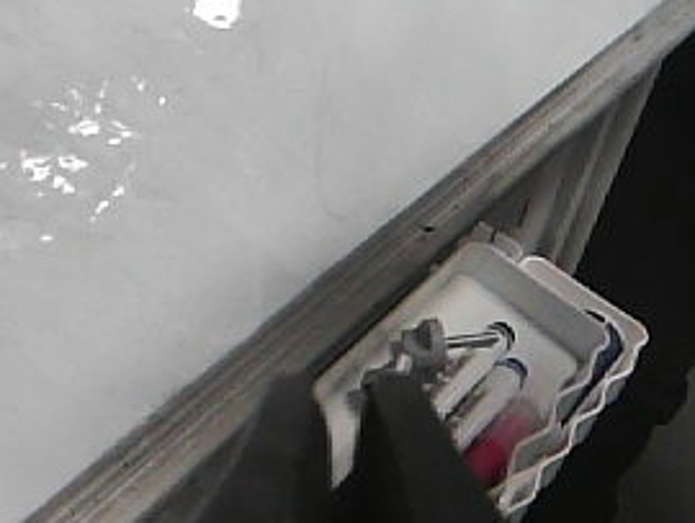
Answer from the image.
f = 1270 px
Query: depth from camera for the spot at column 580, row 215
Use a full sentence.
Result: By my estimate, the spot at column 580, row 215 is 0.794 m from the camera.
Query: Which is more close to camera, the spot at column 405, row 230 or the spot at column 52, row 104? Use a full sentence.
Result: From the camera's viewpoint, the closer of the spot at column 405, row 230 and the spot at column 52, row 104 is the spot at column 52, row 104.
Query: How much more depth does the spot at column 644, row 292 have than the spot at column 268, row 27? Use a full sentence.
Result: The additional distance from the camera to the spot at column 644, row 292, beyond the spot at column 268, row 27, is 0.648 m.
Query: Give me the range from the camera to the spot at column 176, row 287. Use a full sentence.
Result: The camera's distance to the spot at column 176, row 287 comes out to 0.336 m.
Query: What is the depth value of the spot at column 683, row 323? Use a full sentence.
Result: The spot at column 683, row 323 is at a depth of 1.047 m.
Query: How far do you reckon the spot at column 683, row 323 is from the spot at column 405, row 230? Use a full sentence.
Result: As the crow flies, the spot at column 683, row 323 to the spot at column 405, row 230 is 0.692 m.
